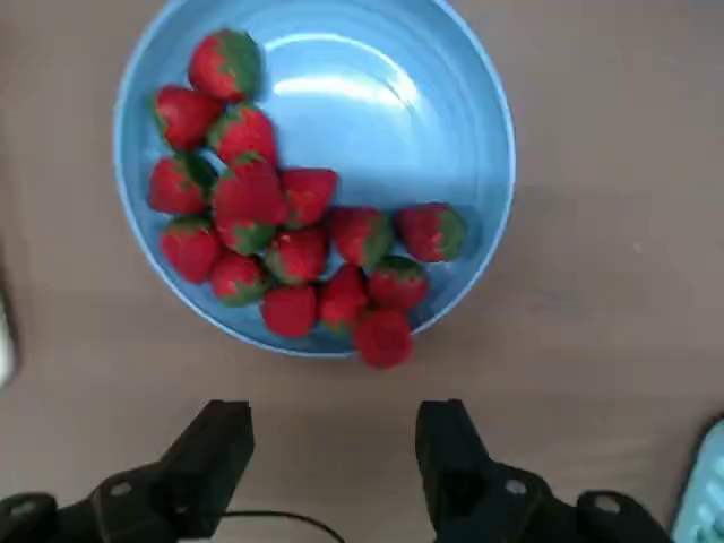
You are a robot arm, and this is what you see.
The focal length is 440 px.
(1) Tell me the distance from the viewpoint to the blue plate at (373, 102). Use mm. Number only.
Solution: 224
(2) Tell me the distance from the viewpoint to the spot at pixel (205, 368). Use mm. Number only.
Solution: 285
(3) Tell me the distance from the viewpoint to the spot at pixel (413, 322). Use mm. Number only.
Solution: 241
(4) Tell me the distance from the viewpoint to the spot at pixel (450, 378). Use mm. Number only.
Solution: 282
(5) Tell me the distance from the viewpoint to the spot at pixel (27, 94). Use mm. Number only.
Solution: 232
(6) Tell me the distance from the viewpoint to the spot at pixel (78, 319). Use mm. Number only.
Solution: 277
